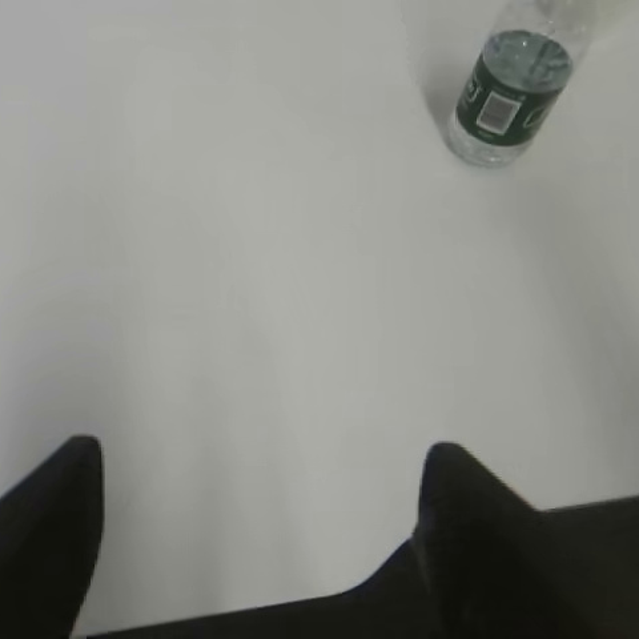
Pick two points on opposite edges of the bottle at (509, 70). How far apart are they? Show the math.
Actual size ~ 5.8 cm
Edge pixels: (478, 54), (559, 95)
Apparent size = sqrt((559 - 478)**2 + (95 - 54)**2) = 91 px
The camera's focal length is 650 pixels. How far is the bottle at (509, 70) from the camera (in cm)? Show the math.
Depth = focal length * actual size / apparent size = 650 * 5.8 / 91 = 41.4 cm
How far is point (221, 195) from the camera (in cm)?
46.2
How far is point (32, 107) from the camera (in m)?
0.49
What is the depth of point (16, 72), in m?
0.51
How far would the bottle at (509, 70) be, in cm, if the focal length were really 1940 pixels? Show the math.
Depth = focal length * actual size / apparent size = 1940 * 5.8 / 91 = 123.6 cm
